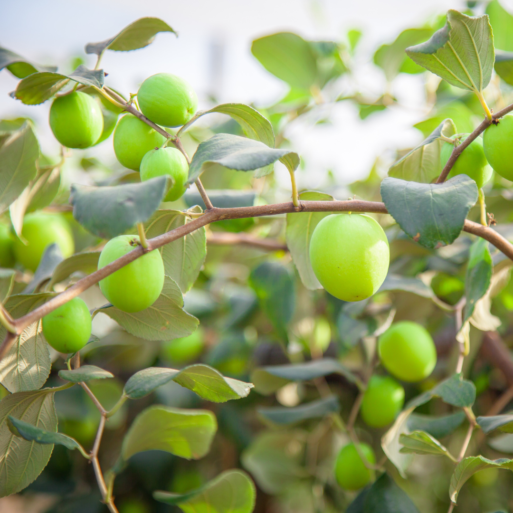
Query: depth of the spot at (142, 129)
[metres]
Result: 0.299 m.
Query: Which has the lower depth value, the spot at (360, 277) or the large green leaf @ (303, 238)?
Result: The spot at (360, 277).
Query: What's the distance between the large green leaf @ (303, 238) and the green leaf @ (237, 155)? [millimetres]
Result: 101 mm.
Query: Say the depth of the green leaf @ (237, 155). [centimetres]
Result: 26.1 cm.
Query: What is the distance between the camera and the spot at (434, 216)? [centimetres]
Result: 25.6 cm.
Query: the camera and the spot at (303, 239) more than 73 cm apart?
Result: No.
